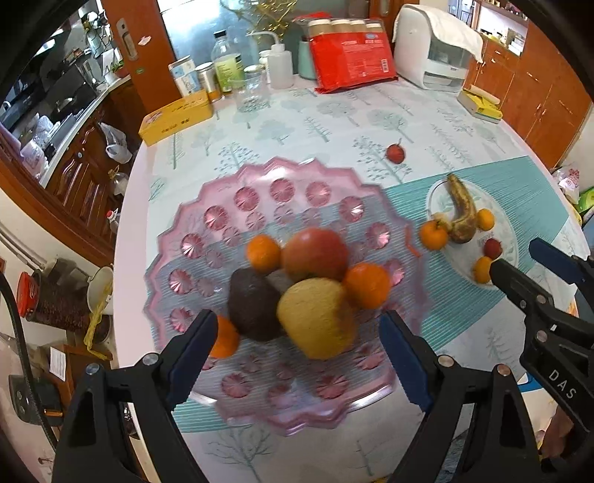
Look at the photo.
Question: what depth is the spot at (296, 146) at
(in cm)
Answer: 36.4 centimetres

Question: what depth is the spot at (315, 324) at
(in cm)
Answer: 16.3 centimetres

Question: what depth is the spot at (384, 295) at
(in cm)
Answer: 18.6 centimetres

Question: what depth is the spot at (309, 107) at
(in cm)
Answer: 42.8 centimetres

